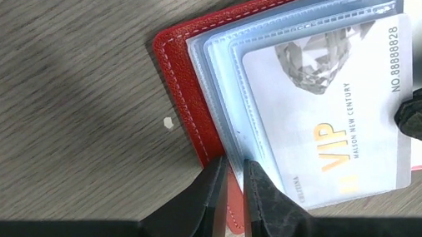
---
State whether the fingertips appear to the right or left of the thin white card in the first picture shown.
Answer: Left
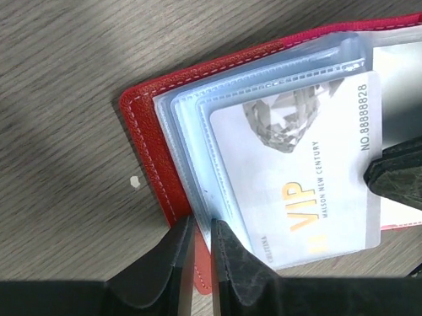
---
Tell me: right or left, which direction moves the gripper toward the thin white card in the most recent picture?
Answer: Right
